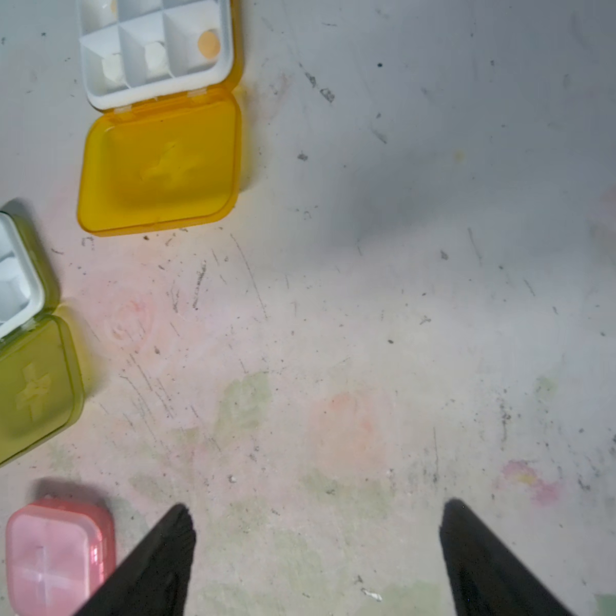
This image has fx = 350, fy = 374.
A gripper sweeps horizontally across the image from the right edge to the left edge. Which does it pass first, the orange pill seen at <209, 45> or the yellow-green lid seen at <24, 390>? Answer in JSON. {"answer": "the orange pill"}
If the gripper drifted off the orange pill seen at <209, 45> and ended up over the yellow-green lid, which way did it drift, left or right? Answer in JSON. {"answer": "left"}
Scanning upward from the bottom edge of the image, which of the yellow-green lid or the orange pill seen at <209, 45> do you hit first? Answer in JSON. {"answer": "the yellow-green lid"}
